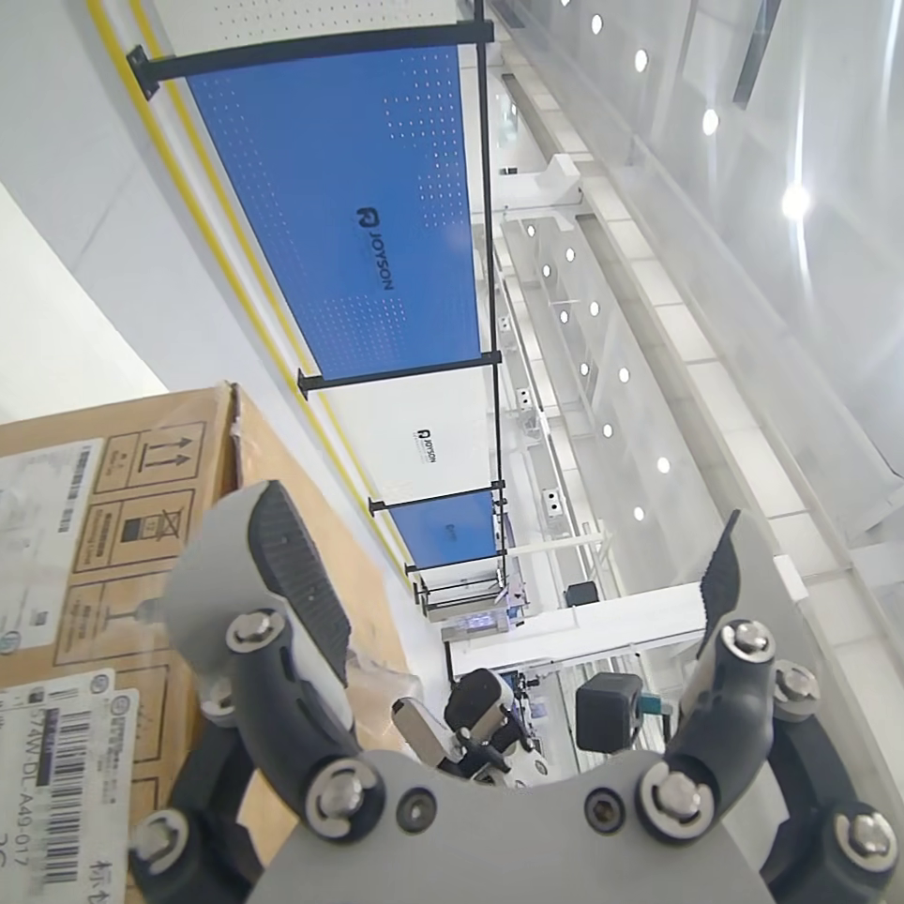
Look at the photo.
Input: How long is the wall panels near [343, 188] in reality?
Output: Around 139.0 cm, longest side.
